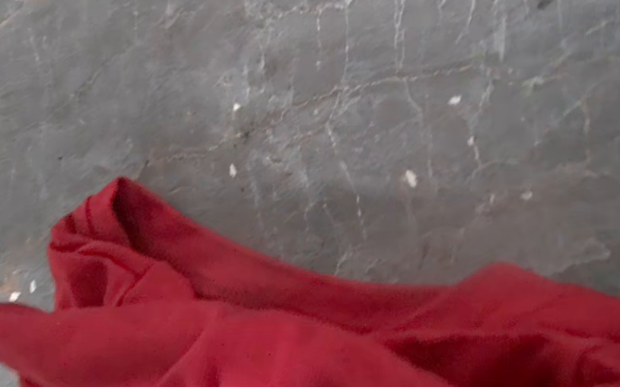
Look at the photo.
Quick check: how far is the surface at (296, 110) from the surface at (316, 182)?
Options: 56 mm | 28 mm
28 mm
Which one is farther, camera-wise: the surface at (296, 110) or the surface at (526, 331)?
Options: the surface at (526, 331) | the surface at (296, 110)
the surface at (296, 110)
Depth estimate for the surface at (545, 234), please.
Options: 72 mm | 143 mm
143 mm
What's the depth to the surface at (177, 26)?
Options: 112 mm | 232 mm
232 mm
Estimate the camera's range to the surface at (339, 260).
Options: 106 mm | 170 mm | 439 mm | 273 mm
170 mm
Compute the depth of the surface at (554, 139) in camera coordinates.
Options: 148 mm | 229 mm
148 mm
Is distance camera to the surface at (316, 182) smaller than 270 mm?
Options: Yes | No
Yes
